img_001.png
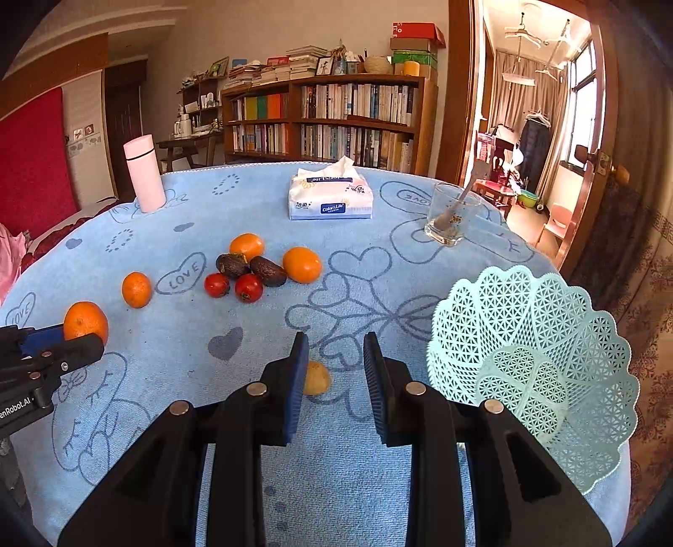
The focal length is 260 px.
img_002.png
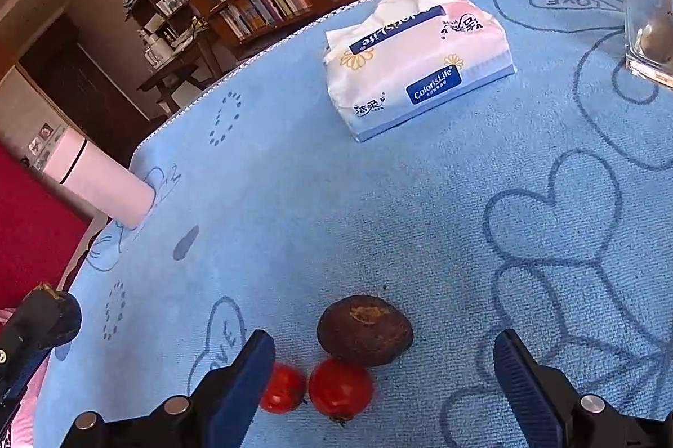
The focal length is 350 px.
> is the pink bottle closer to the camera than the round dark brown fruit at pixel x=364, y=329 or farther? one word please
Farther.
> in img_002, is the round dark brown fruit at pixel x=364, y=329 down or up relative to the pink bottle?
Down.
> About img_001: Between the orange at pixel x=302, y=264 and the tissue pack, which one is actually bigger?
The tissue pack.
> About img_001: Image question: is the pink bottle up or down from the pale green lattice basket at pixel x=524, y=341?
Up.
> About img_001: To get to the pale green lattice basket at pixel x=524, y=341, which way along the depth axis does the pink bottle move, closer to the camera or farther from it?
Closer.
